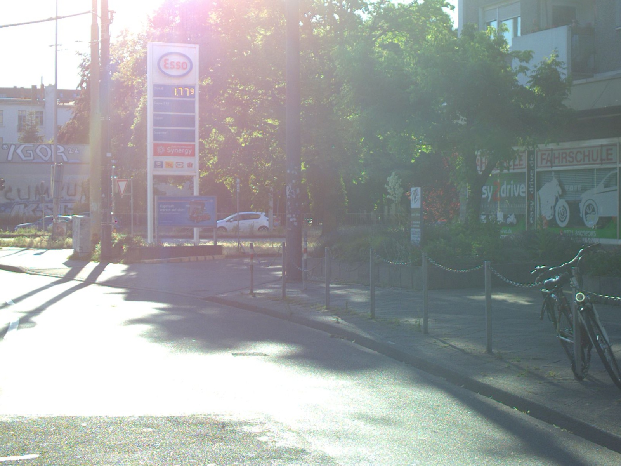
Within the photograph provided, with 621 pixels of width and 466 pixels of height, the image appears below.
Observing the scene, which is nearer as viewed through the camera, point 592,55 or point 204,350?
point 204,350

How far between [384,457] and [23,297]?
16946 millimetres

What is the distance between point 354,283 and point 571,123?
5613 millimetres

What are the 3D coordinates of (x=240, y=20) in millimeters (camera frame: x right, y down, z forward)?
(-2667, -8054, 50695)

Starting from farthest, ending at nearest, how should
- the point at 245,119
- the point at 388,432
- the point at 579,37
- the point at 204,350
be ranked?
the point at 245,119
the point at 579,37
the point at 204,350
the point at 388,432

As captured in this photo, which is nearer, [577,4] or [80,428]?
[80,428]

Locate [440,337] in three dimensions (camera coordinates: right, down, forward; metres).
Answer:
(1.55, 1.24, 15.88)

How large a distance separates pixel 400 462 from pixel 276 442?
1058 mm

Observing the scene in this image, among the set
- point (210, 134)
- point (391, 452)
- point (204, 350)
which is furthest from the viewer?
point (210, 134)

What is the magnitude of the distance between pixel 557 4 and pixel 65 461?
27.3m

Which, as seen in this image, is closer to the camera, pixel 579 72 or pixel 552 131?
pixel 552 131

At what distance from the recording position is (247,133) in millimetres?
58629

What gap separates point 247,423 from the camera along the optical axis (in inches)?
385

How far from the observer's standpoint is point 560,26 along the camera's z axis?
33.5 metres

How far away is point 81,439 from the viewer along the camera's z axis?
29.7 ft

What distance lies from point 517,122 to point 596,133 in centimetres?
588

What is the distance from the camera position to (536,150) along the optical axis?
28599 millimetres

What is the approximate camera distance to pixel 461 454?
8616 millimetres

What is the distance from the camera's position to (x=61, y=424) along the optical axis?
31.7 ft

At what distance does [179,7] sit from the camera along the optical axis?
54.3m

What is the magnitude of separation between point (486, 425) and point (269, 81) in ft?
130

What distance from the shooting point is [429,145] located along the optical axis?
28.5m

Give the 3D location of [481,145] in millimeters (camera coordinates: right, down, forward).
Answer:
(3583, -1823, 27889)
